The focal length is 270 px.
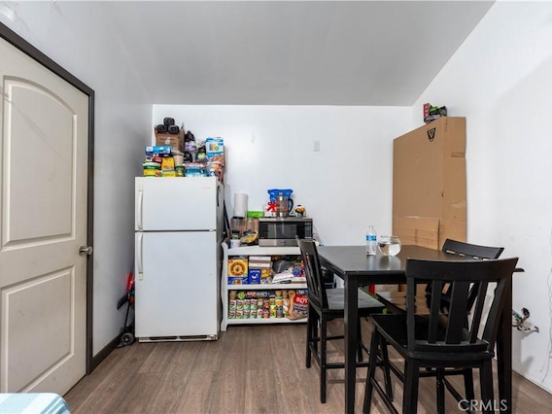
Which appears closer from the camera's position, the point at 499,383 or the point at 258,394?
the point at 499,383

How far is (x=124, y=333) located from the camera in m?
2.31

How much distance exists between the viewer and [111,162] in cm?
222

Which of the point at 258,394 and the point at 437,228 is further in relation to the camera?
the point at 437,228

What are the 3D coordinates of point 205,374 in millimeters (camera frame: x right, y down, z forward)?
(-508, 1196, 1901)

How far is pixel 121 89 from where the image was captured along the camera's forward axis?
239cm

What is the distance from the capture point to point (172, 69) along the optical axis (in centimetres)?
262

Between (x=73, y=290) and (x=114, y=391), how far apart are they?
27.9 inches

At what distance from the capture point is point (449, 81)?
8.81ft

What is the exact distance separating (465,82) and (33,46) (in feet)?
10.5

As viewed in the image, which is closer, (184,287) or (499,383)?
(499,383)

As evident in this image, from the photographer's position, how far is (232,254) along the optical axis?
265 centimetres

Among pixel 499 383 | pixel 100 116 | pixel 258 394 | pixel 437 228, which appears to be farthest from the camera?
pixel 437 228

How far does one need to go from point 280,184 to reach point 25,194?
237cm

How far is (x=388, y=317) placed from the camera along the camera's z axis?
57.2 inches

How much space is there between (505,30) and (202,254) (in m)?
2.96

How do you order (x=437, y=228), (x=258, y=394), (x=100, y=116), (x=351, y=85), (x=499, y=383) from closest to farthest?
1. (x=499, y=383)
2. (x=258, y=394)
3. (x=100, y=116)
4. (x=437, y=228)
5. (x=351, y=85)

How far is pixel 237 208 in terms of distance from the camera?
3.17 m

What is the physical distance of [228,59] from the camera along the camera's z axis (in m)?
2.54

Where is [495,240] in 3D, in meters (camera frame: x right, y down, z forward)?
(1.70, 0.26, 2.17)

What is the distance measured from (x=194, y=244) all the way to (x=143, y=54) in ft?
6.02

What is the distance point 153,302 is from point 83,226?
0.90 meters

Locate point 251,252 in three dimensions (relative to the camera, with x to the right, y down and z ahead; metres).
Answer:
(-0.25, 0.45, 2.67)
